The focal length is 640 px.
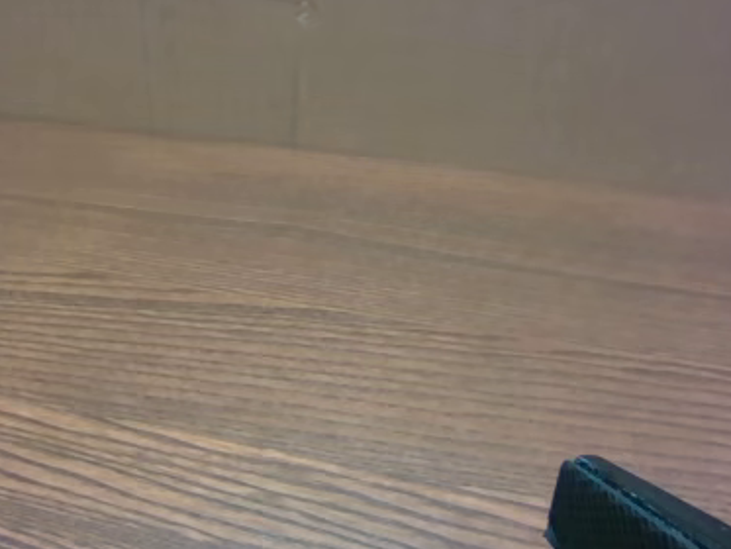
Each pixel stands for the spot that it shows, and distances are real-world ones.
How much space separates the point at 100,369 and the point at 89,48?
385 mm

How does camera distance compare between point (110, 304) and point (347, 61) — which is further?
point (347, 61)

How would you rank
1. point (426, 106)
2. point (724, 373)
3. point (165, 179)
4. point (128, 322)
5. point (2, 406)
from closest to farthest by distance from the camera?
point (2, 406) < point (128, 322) < point (724, 373) < point (165, 179) < point (426, 106)

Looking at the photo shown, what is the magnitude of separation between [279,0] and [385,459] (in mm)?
412

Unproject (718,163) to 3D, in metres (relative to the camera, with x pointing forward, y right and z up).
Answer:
(0.606, 0.301, 0.097)

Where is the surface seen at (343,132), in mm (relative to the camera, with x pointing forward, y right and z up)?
(614, -22, 137)

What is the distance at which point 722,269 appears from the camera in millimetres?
515

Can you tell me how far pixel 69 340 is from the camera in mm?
358

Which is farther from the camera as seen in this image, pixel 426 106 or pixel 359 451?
pixel 426 106

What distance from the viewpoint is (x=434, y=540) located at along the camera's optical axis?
0.29m

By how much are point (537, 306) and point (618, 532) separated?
0.37m

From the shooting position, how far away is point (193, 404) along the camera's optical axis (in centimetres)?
33.0

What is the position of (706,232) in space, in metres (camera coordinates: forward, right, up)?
(0.562, 0.270, 0.035)

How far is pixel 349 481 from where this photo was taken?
30.5 cm

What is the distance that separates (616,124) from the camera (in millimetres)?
593

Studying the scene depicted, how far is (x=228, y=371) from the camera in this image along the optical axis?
0.35 meters

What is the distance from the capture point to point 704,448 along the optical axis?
0.36 m

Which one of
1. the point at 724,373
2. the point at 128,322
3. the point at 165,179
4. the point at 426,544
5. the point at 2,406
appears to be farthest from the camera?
the point at 165,179

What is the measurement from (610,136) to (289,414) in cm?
41.4

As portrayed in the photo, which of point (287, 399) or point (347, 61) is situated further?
point (347, 61)

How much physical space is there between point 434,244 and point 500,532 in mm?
246

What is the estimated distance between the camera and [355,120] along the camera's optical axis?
1.990 feet

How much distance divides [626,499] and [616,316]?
38.4 cm
